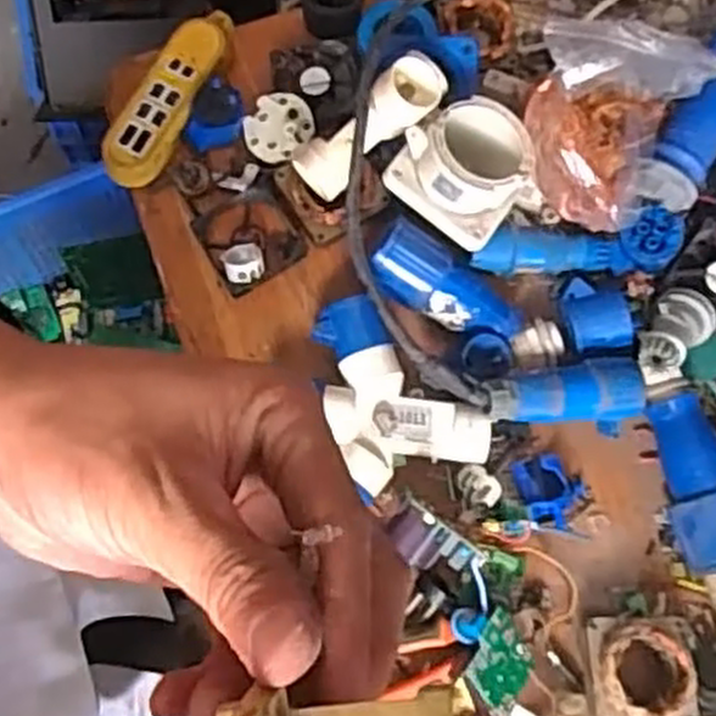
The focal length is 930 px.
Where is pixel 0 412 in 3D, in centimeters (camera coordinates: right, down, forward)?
(-8.9, 1.3, 22.8)

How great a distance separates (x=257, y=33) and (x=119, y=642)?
1.973 ft

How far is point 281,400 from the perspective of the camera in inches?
9.28

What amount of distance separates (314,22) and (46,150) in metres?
0.905

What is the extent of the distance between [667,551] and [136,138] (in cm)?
60.0

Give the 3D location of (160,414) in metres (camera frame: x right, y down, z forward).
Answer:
(-0.049, 0.013, 0.225)

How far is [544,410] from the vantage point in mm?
785

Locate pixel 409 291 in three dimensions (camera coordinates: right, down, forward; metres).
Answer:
(0.043, -0.060, 0.810)

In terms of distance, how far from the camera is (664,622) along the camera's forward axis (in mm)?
780

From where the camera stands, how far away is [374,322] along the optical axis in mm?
800

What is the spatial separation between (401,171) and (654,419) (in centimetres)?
30.1

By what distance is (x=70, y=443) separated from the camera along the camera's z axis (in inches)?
8.64

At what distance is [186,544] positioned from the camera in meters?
0.208

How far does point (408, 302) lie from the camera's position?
0.818 metres

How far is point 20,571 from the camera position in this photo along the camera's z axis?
438 millimetres

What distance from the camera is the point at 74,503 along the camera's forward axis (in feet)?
0.709
